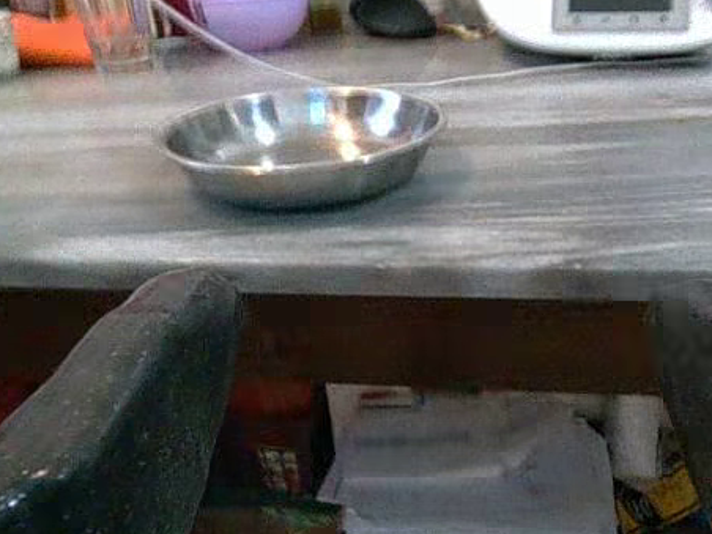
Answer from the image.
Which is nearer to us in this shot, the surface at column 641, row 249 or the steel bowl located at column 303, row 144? The surface at column 641, row 249, by the look of it.
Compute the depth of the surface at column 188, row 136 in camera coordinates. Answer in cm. It's roughly 37.8cm from the lens.
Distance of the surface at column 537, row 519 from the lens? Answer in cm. That's 69.7cm.
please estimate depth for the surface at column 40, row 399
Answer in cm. Roughly 6.7cm.
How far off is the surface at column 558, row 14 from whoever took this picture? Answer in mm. 576mm, roughly.
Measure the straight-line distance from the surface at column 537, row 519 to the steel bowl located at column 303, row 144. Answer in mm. It comes to 525mm.
